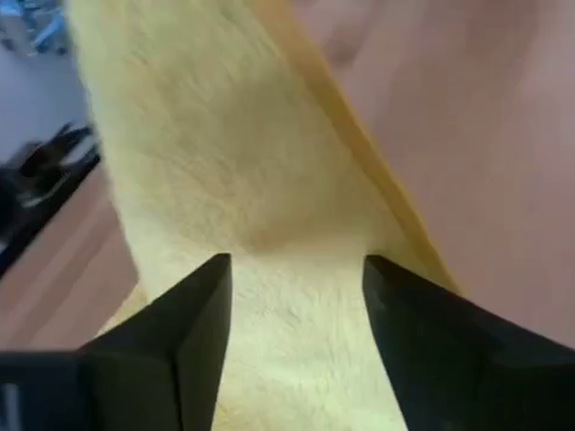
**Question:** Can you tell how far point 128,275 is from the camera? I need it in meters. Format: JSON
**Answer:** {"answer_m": 0.301}

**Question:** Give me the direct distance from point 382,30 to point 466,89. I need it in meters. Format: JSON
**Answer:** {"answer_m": 0.129}

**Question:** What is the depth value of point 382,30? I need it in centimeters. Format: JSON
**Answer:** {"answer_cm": 40.2}

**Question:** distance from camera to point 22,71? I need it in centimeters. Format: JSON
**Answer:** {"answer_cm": 282.9}

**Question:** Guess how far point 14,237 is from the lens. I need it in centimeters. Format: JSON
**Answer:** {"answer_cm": 36.9}

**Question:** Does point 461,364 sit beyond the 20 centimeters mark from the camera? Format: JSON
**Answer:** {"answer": false}

